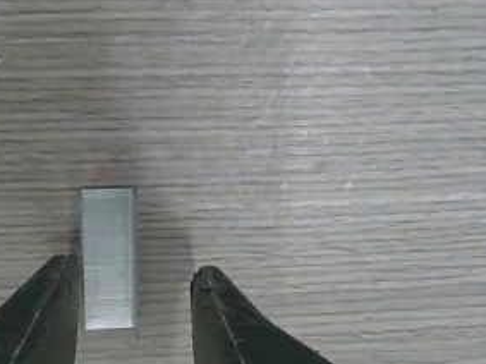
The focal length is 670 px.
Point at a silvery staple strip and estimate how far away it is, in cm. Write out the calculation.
Position in the image: (110, 292)
Opposite edges: (83, 259), (135, 257)
Span in pixels = sqrt((135 - 83)**2 + (259 - 257)**2) = 52 px
Real span ~ 1.2 cm
Depth = focal length * real span / span in pixels = 670 * 1.2 / 52 = 15.5 cm
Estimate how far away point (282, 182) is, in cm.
15.6
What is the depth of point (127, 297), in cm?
16.1
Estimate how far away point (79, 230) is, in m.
0.154
